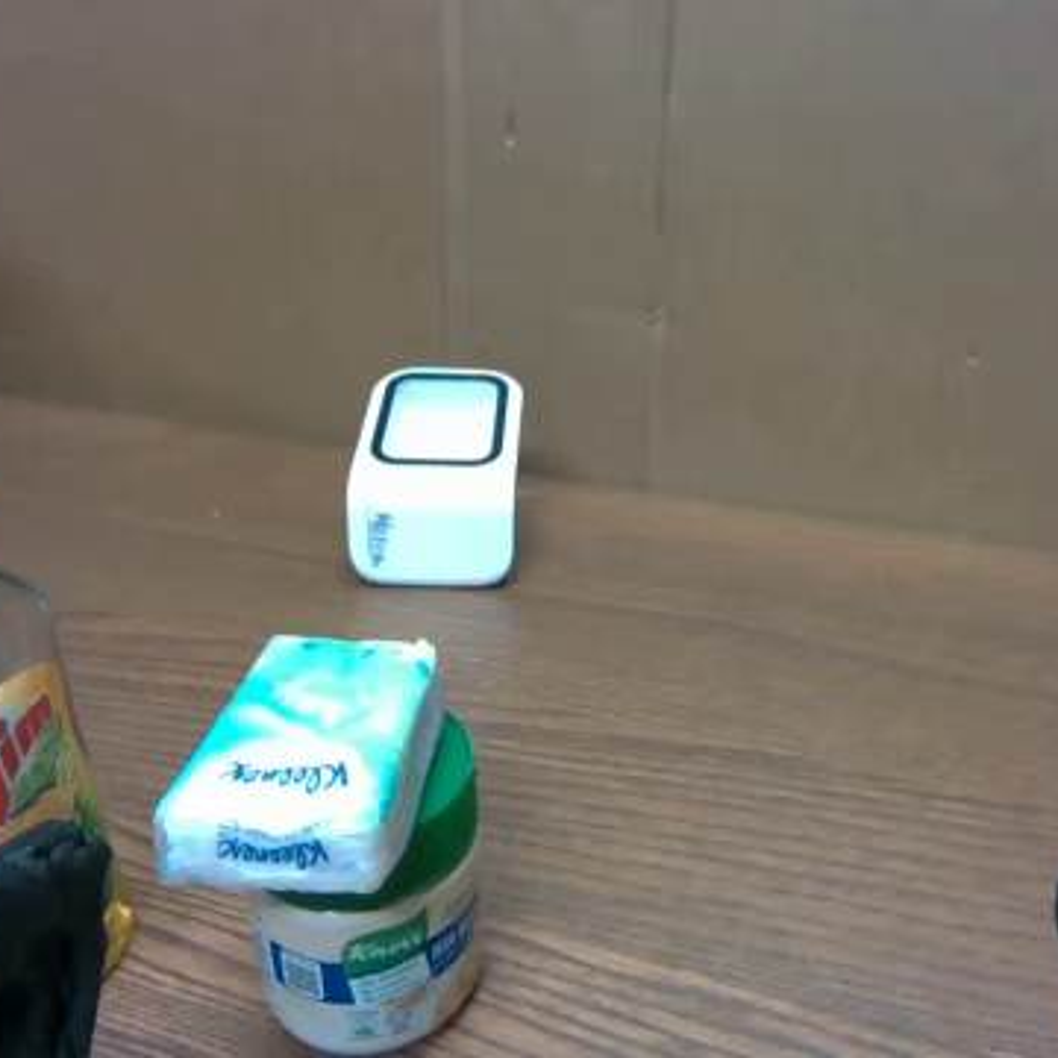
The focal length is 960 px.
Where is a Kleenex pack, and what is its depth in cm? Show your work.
Location: (292, 803)
Edges: (188, 761), (426, 768)
Size in pixels = sqrt((426 - 188)^2 + (768 - 761)^2) = 238 px
Physical size: about 5.5 cm
Depth = focal length * physical size / size in pixels = 960 * 5.5 / 238 = 22.2 cm
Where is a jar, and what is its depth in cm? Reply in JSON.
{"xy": [368, 953], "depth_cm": 25.0}
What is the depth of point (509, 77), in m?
0.581
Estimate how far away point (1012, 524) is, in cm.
59.8
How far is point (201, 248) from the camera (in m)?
0.700
